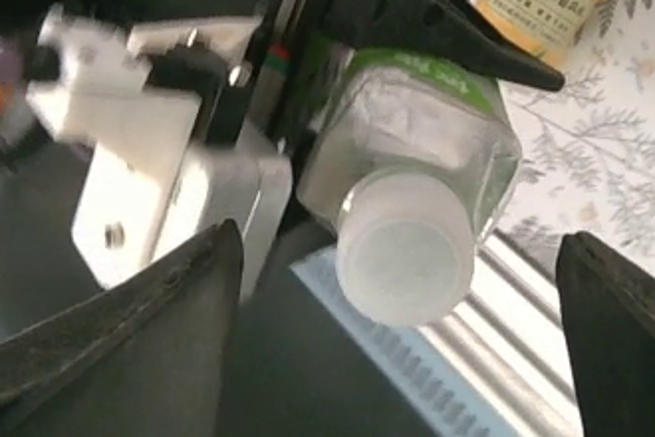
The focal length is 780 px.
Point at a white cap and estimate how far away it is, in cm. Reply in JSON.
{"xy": [405, 235], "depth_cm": 20.0}
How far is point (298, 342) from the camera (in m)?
0.599
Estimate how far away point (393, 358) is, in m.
0.550
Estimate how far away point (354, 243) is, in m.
0.200
